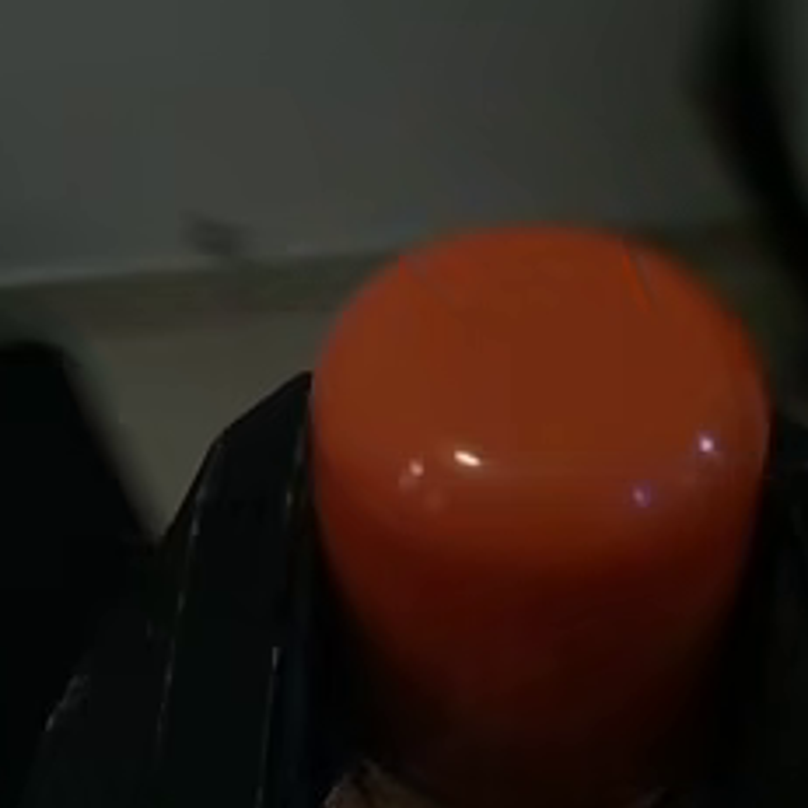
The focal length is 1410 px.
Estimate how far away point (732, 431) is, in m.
0.076
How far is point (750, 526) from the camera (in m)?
0.079
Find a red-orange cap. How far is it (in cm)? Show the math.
Pixel: (543, 410)
Opposite edges: (320, 522), (753, 522)
Size in the image = 753 - 320 = 433 px
True size ≈ 2.3 cm
Distance from the camera = focal length × true size / size in the image = 1410 × 2.3 / 433 = 7.5 cm
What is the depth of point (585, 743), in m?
0.080
